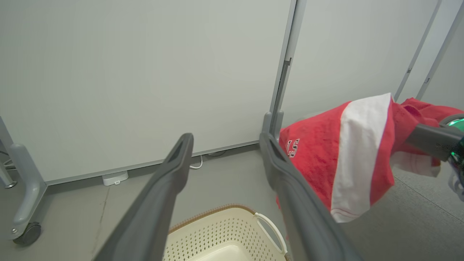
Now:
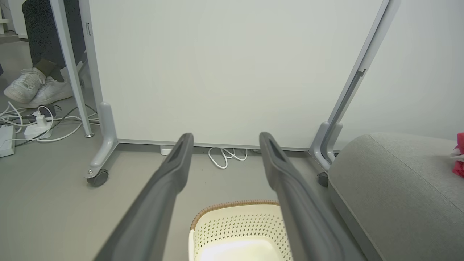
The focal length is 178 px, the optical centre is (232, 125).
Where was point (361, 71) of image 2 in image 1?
[288, 61]
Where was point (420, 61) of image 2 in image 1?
[334, 43]
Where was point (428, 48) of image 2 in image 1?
[338, 31]
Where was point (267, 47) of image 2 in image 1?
[194, 50]
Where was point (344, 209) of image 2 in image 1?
hidden
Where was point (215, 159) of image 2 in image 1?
hidden
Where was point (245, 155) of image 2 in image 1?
[201, 161]
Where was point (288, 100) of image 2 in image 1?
[228, 99]
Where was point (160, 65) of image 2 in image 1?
[75, 87]
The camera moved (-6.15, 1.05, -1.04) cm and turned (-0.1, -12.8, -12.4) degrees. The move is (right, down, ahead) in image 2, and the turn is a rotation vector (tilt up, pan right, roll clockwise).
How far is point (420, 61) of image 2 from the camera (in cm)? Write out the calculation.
In image 1: (334, 43)
Lens distortion: too large to triangulate
Depth by eye: about 72.2 cm
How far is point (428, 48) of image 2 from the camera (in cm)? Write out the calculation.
In image 1: (338, 31)
Lens distortion: too large to triangulate
Depth by eye: about 69.4 cm
